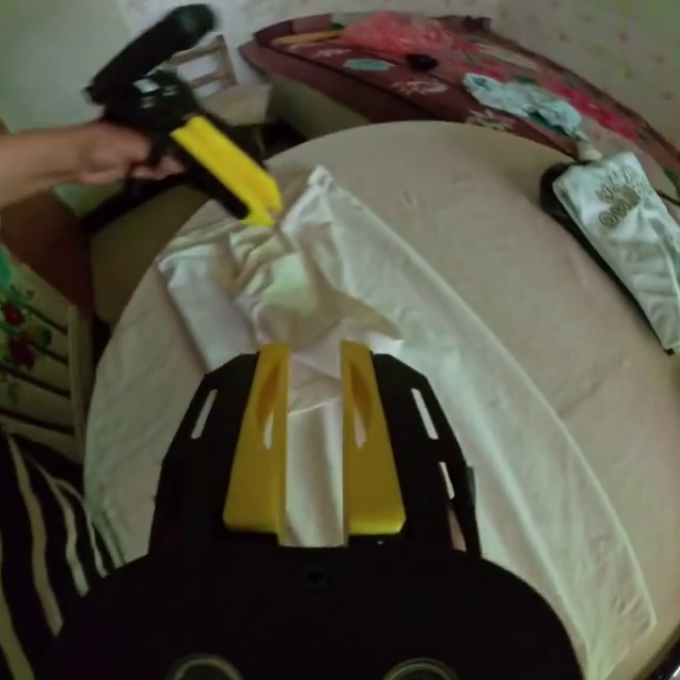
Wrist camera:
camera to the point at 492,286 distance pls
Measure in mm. ~326 mm
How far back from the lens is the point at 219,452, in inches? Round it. ~3 in
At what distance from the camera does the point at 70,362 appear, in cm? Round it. ~79 cm
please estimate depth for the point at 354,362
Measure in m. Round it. ~0.11 m
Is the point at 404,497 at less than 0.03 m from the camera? no
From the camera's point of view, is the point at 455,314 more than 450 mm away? no
